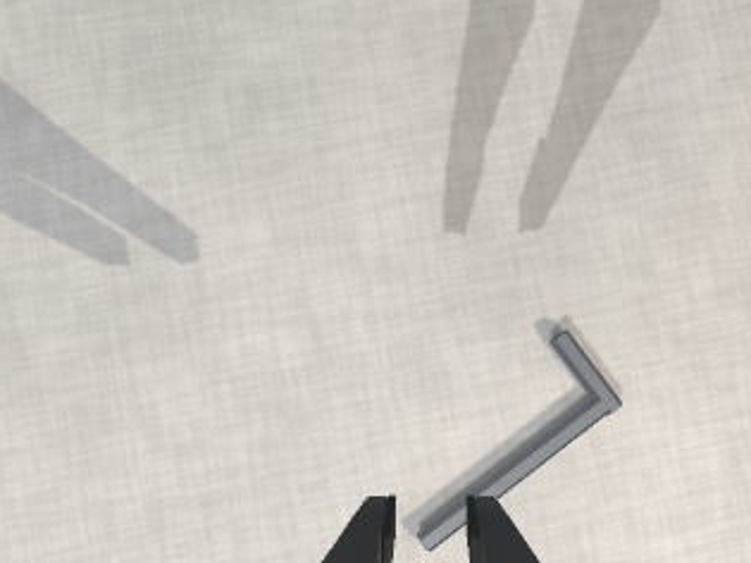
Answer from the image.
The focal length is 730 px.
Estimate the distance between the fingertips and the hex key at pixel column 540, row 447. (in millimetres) The gap is 75 millimetres.
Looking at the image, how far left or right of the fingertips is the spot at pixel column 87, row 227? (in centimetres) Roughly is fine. Around 10 centimetres left.
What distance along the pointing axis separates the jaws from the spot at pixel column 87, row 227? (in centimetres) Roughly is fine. Roughly 8 centimetres.
